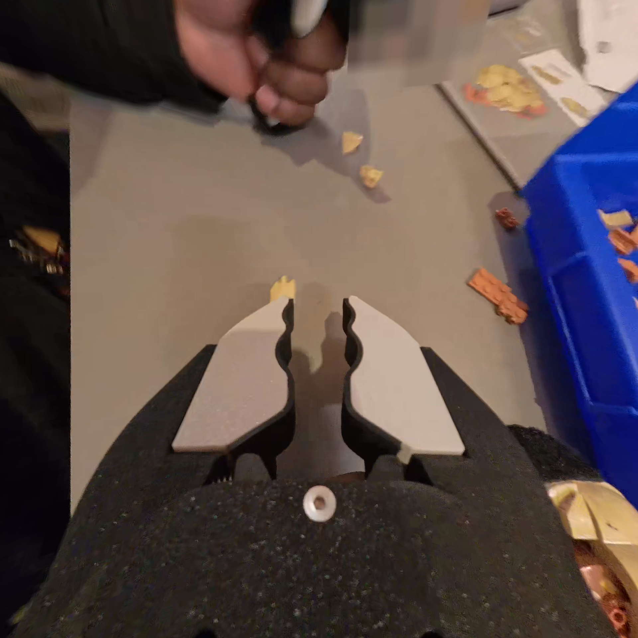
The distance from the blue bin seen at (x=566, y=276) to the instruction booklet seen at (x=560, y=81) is 22 cm.
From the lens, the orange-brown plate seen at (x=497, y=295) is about 18 cm away.
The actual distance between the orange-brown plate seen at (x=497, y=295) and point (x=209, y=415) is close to 19 cm.
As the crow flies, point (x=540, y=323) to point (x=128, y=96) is 36 cm.
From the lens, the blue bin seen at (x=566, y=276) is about 15 cm away.
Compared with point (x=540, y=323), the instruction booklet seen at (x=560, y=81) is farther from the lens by 6 cm.
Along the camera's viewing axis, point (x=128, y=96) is 22 cm out.
